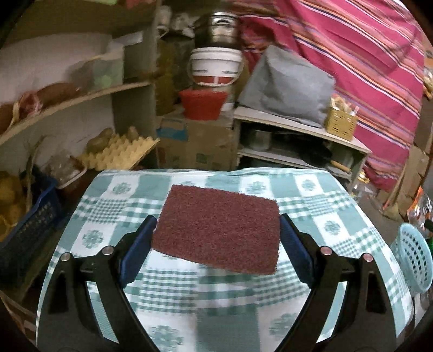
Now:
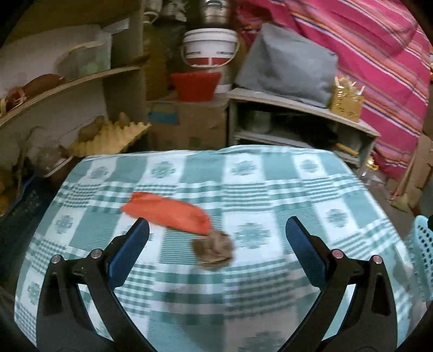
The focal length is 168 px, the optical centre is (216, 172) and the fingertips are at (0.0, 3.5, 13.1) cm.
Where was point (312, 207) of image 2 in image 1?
[312, 219]
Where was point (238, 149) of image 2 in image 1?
[251, 171]
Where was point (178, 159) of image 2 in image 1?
[200, 180]
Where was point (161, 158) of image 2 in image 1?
[185, 178]
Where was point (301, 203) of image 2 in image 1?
[303, 217]
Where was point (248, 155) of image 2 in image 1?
[259, 176]
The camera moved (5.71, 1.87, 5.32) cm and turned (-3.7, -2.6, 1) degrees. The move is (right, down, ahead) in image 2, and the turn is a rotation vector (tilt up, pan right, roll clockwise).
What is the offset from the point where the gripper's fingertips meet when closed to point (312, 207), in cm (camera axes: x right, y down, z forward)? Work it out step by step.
In image 1: (312, 219)
Lens distortion: too large to triangulate
Depth by eye ≈ 25.0 cm
Right of the camera ≈ 16.6 cm
Down from the camera ≈ 6.0 cm
Offset = (right, down, depth) - fingertips = (16.6, 6.0, 25.0) - (0.0, 3.5, 13.1) = (16.6, 2.5, 11.9) cm
If I closed now, would that point be between the fingertips? no
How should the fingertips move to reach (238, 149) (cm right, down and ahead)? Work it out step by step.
In image 1: (251, 171)
Lens distortion: small
With the camera's turn undone = (251, 171) rotated by (3.7, 2.6, -1) degrees = (259, 159)
Disparity in x = 259 - 238 = 21 px
Pixels from centre = 259 - 216 = 43 px
Depth = (focal length × move right - pixels from centre × move ahead) / disparity = (168 × 5.71 - 43 × 5.32) / 21 = (959.28 - 228.76) / 21 = 730.52 / 21 = 34.8 cm
Right of the camera ≈ 4.7 cm
Down from the camera ≈ -4.9 cm
Offset = (right, down, depth) - fingertips = (4.7, -4.9, 34.8) - (0.0, 3.5, 13.1) = (4.7, -8.4, 21.7) cm
If I closed now, would that point be between the fingertips? no
